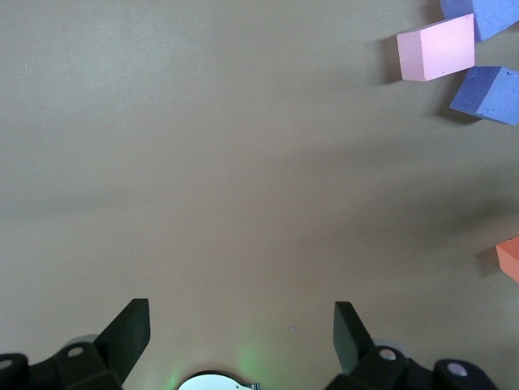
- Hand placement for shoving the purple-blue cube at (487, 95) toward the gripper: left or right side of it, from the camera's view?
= right
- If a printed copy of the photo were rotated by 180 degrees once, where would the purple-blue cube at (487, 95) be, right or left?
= left
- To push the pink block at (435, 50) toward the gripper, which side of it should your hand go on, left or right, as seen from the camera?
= right
